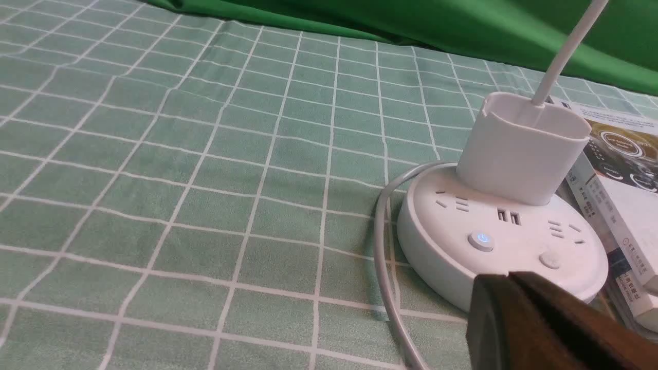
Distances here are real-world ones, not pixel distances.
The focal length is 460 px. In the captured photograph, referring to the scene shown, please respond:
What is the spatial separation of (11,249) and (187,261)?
10.0 cm

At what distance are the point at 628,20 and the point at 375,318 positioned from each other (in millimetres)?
527

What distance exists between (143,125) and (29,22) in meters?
0.263

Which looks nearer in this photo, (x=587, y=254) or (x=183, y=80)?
(x=587, y=254)

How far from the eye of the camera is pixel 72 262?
0.883 feet

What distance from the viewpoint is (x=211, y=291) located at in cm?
26.7

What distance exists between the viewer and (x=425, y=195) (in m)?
0.319

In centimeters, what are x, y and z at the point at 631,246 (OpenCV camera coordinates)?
(19.7, 3.7, 30.6)

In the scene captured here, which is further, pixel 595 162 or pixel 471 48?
pixel 471 48

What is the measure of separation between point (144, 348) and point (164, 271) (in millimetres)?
51

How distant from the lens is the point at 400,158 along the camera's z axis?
409 mm

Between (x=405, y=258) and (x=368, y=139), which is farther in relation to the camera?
(x=368, y=139)

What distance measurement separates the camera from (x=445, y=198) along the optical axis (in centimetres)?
31.8

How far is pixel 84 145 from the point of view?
360mm

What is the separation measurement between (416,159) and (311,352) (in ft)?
0.721

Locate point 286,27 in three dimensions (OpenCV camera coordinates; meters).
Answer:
(-0.060, -0.220, 0.625)

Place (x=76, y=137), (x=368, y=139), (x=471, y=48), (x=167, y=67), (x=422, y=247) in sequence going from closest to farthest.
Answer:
(x=422, y=247) < (x=76, y=137) < (x=368, y=139) < (x=167, y=67) < (x=471, y=48)

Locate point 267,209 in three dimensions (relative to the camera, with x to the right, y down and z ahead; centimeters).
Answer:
(-4.6, 1.3, 33.0)

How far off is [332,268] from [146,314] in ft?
0.360

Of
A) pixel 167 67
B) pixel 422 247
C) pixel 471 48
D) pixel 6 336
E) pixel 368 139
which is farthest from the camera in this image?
pixel 471 48

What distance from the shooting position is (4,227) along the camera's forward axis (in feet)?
0.925

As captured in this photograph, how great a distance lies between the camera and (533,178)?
0.313 m

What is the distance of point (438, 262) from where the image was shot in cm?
28.1
